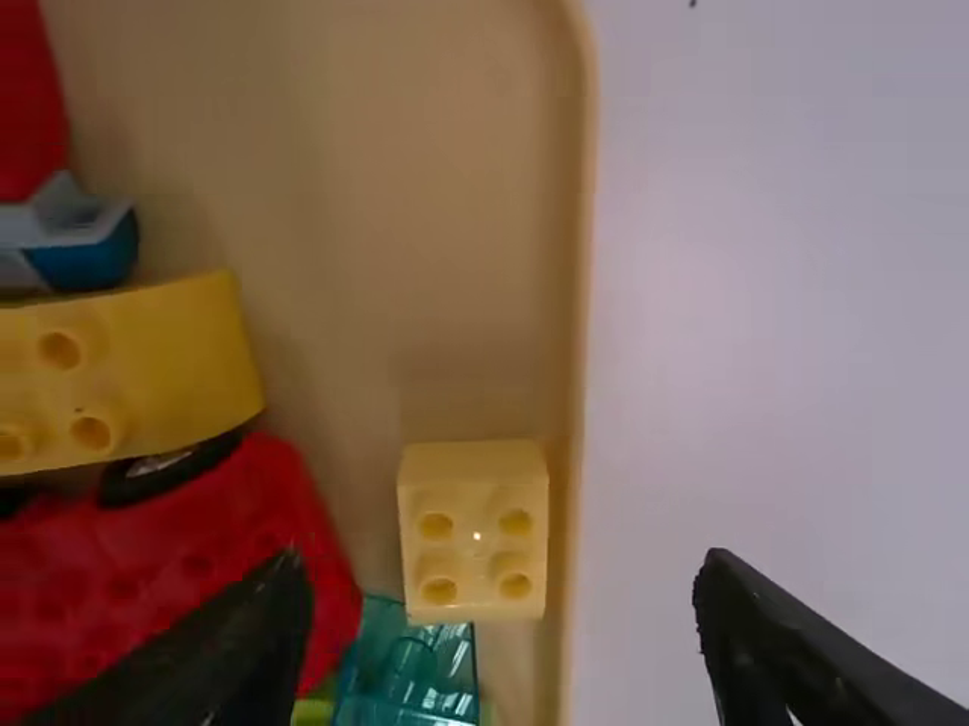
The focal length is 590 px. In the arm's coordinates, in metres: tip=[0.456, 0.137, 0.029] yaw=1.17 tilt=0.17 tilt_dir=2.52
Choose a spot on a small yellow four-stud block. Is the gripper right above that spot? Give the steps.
Small yellow four-stud block: pixel (473, 531)
Going straight down, the gripper lands at: (494, 487)
Gap right in the picture ≈ -0.005 m
Gap up in the picture ≈ -0.011 m
Picture right, in the arm's axes = (cos(yaw), sin(yaw)) = (cos(1.17), sin(1.17)) = (0.390, 0.921)
Picture up, in the arm's axes = (-sin(yaw), cos(yaw)) = (-0.921, 0.390)
Move = gap right × picture right + gap up × picture up = -0.005 × (0.390, 0.921) + (-0.011) × (-0.921, 0.390) = (0.008, -0.009) m
New position = tip + move = (0.456, 0.137) + (0.008, -0.009) = (0.464, 0.128) m
Distance to move = √(0.008² + (-0.009)²) = 0.012 m
Lined up (within 0.02 m)? 0.012 < 0.02, so yes
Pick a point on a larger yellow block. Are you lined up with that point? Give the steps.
Larger yellow block: pixel (120, 372)
Going straight down, the gripper lands at: (494, 487)
Gap right in the picture ≈ -0.069 m
Gap up in the picture ≈ 0.029 m
Picture right, in the arm's axes = (cos(yaw), sin(yaw)) = (cos(1.17), sin(1.17)) = (0.390, 0.921)
Picture up, in the arm's axes = (-sin(yaw), cos(yaw)) = (-0.921, 0.390)
Move = gap right × picture right + gap up × picture up = -0.069 × (0.390, 0.921) + 0.029 × (-0.921, 0.390) = (-0.054, -0.052) m
New position = tip + move = (0.456, 0.137) + (-0.054, -0.052) = (0.402, 0.085) m
Distance to move = √((-0.054)² + (-0.052)²) = 0.075 m
Lined up (within 0.02 m)? 0.075 ≥ 0.02, so no
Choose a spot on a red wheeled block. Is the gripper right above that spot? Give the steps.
Red wheeled block: pixel (168, 575)
Going straight down, the gripper lands at: (494, 487)
Gap right in the picture ≈ -0.065 m
Gap up in the picture ≈ -0.011 m
Picture right, in the arm's axes = (cos(yaw), sin(yaw)) = (cos(1.17), sin(1.17)) = (0.390, 0.921)
Picture up, in the arm's axes = (-sin(yaw), cos(yaw)) = (-0.921, 0.390)
Move = gap right × picture right + gap up × picture up = -0.065 × (0.390, 0.921) + (-0.011) × (-0.921, 0.390) = (-0.015, -0.064) m
New position = tip + move = (0.456, 0.137) + (-0.015, -0.064) = (0.441, 0.073) m
Distance to move = √((-0.015)² + (-0.064)²) = 0.066 m
Lined up (within 0.02 m)? 0.066 ≥ 0.02, so no
